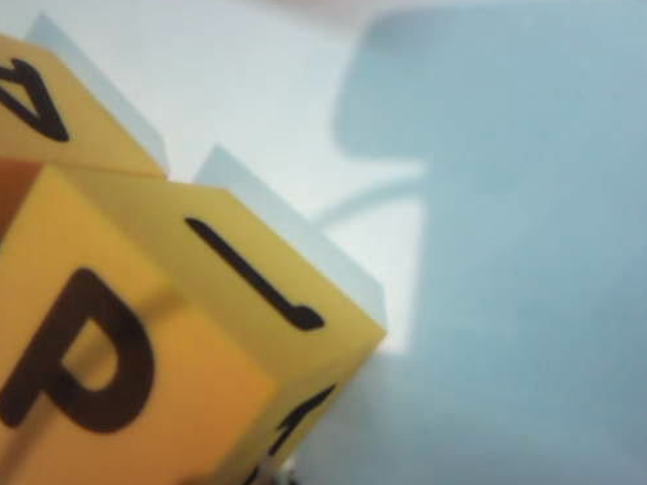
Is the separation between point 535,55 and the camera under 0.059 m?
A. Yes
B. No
B
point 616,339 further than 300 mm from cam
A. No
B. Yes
A
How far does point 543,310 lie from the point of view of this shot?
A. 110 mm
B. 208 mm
A
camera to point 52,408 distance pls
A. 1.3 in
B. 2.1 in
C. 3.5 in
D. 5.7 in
C
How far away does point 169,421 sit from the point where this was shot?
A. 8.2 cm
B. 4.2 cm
A
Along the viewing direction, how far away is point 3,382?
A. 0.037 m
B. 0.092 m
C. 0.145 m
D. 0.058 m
B
